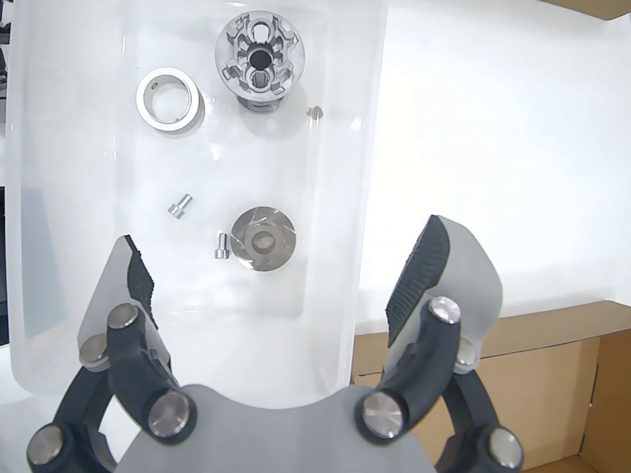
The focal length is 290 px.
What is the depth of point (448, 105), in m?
0.255
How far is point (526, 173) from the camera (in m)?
0.263
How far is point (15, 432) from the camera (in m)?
0.762
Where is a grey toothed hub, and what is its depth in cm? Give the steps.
Pixel: (259, 49)
Opposite edges: (221, 31), (295, 84)
Size in the image = √((295 − 221)² + (84 − 31)²) = 91 px
Physical size ≈ 6.0 cm
Distance from the camera = focal length × physical size ÷ size in the image = 290 × 6.0 ÷ 91 = 19.1 cm
